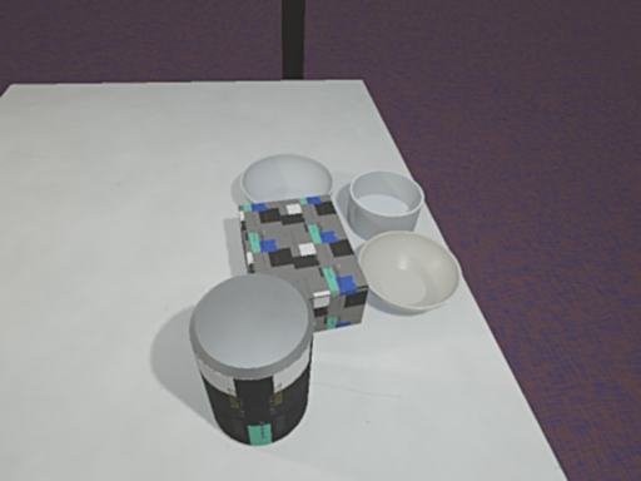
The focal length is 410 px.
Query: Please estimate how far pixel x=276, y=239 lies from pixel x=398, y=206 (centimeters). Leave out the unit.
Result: 18.0
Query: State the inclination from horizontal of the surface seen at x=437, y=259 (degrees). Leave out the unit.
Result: 53
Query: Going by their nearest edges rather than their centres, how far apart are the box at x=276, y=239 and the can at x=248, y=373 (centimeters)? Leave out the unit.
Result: 1.0
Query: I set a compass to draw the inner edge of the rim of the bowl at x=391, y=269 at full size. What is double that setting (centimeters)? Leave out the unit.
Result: 9.2
